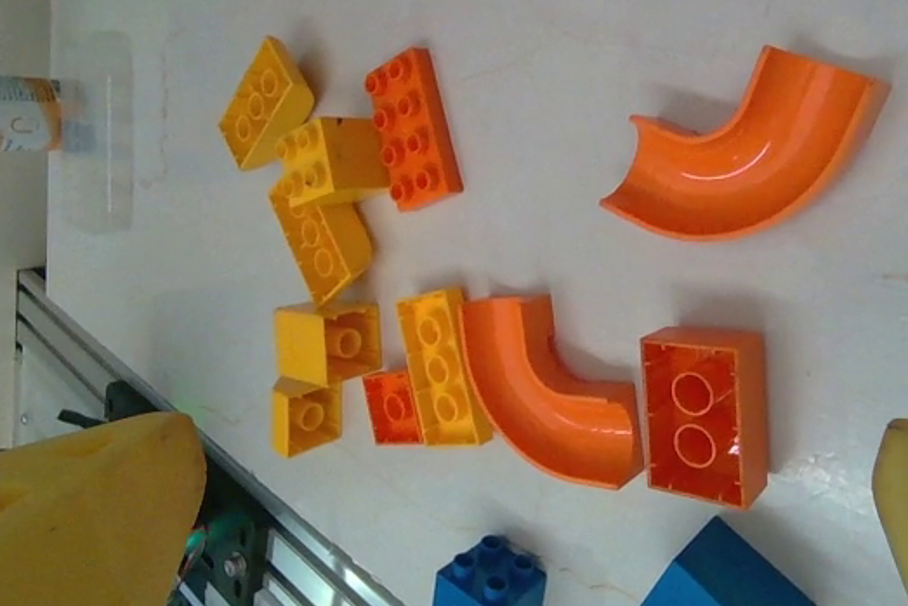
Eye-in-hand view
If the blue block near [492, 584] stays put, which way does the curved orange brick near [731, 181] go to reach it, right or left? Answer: Left
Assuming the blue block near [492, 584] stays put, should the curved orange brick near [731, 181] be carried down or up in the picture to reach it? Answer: Down
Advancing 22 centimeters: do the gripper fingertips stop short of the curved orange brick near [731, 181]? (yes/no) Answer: No
